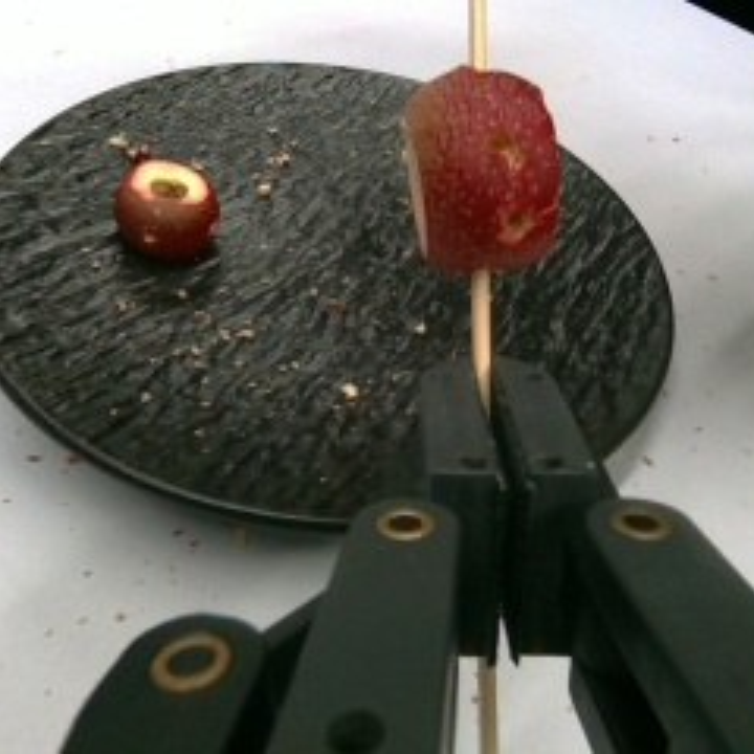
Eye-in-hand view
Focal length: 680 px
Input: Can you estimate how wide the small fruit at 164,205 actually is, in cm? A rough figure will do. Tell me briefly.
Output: 3 cm or so.
